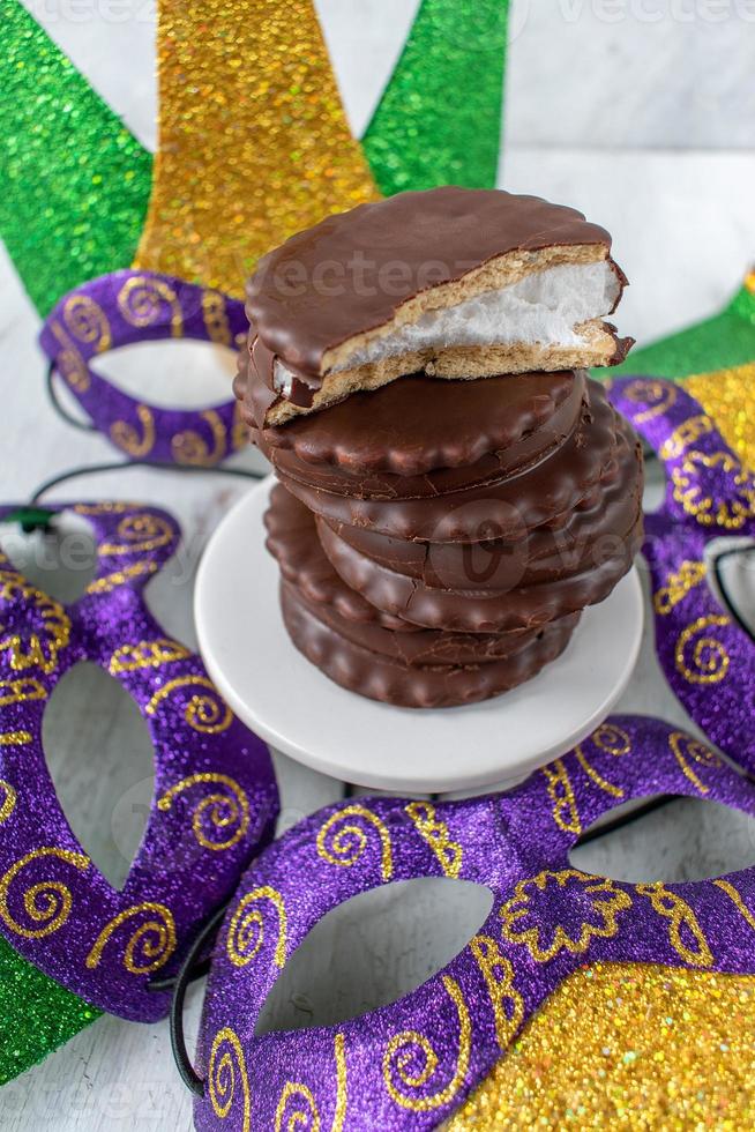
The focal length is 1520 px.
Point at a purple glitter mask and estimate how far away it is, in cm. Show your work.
Position in the image: (143, 322)
Edge pixels: (88, 283), (217, 461)
Span in the image = sqrt((217 - 88)**2 + (461 - 283)**2) = 220 px
Actual span ~ 6.4 cm
Depth = focal length * actual span / span in the image = 1520 * 6.4 / 220 = 44.2 cm
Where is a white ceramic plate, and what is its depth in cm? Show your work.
Position in the image: (381, 727)
Edge pixels: (201, 643), (596, 723)
Span in the image = sqrt((596 - 201)**2 + (723 - 643)**2) = 403 px
Actual span ~ 9.4 cm
Depth = focal length * actual span / span in the image = 1520 * 9.4 / 403 = 35.5 cm
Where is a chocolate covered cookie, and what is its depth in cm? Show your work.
Position in the image: (427, 298)
Edge pixels: (254, 329), (618, 267)
Span in the image = sqrt((618 - 254)**2 + (329 - 267)**2) = 369 px
Actual span ~ 7.3 cm
Depth = focal length * actual span / span in the image = 1520 * 7.3 / 369 = 30.1 cm
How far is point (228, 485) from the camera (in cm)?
48.0
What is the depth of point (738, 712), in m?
0.383
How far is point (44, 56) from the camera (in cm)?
39.0
